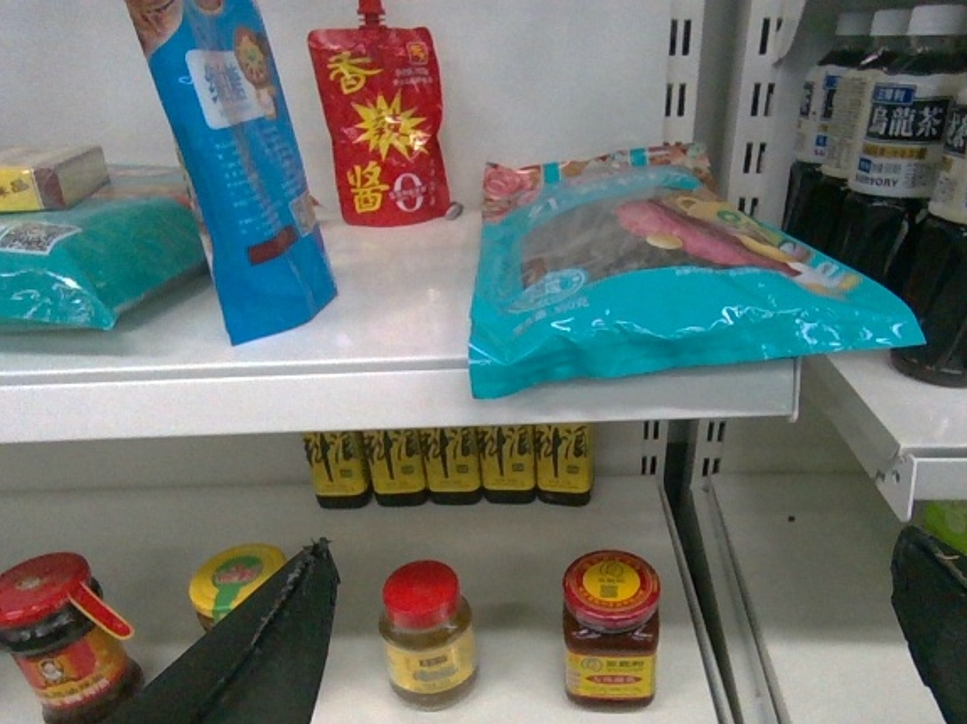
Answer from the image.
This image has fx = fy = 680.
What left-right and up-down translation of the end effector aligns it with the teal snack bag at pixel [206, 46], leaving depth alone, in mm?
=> Left by 168 mm, up by 60 mm
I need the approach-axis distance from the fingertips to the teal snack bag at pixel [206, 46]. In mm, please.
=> 291 mm
